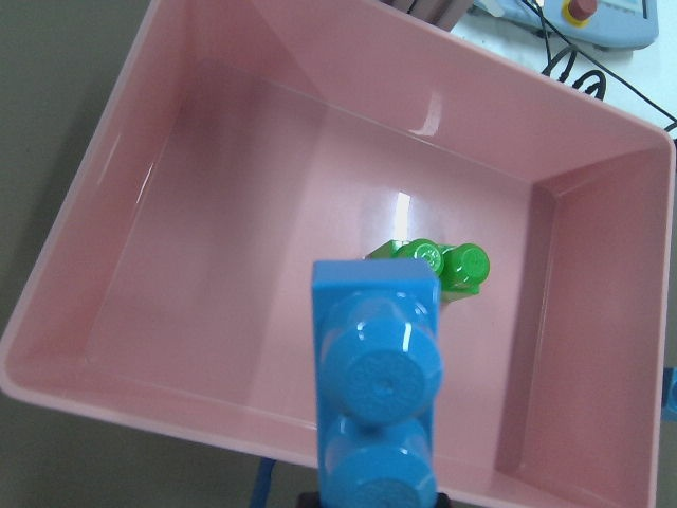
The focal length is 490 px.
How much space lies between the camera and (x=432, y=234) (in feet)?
1.21

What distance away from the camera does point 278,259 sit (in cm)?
33.1

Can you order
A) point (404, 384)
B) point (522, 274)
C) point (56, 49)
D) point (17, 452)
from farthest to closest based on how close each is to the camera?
point (522, 274)
point (56, 49)
point (17, 452)
point (404, 384)

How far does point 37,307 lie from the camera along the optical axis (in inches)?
8.25

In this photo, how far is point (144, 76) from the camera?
0.25 m

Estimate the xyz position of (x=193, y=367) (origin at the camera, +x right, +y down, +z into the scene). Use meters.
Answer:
(-0.090, 0.068, 0.303)

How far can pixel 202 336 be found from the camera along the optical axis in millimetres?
308

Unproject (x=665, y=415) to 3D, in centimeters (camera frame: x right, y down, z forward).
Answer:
(24.6, 11.9, 36.9)

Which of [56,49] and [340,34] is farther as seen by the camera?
[56,49]

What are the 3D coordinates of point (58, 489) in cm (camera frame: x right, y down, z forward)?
(-15.6, 12.9, 27.2)

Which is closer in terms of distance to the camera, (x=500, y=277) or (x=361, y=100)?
(x=361, y=100)

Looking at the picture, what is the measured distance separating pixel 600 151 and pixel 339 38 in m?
0.20

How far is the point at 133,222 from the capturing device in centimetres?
31.0

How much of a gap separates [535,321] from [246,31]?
29.2cm

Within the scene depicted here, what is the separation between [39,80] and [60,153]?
0.05 m

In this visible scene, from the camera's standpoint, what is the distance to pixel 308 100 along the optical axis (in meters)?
0.36

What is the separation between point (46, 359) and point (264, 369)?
0.407 ft

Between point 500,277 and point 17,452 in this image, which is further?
point 500,277

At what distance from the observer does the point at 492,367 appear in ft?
1.18

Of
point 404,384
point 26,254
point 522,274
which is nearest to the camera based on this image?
point 404,384

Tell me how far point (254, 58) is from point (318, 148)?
74mm

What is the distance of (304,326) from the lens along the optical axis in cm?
32.7

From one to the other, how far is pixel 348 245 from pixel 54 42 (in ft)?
0.78
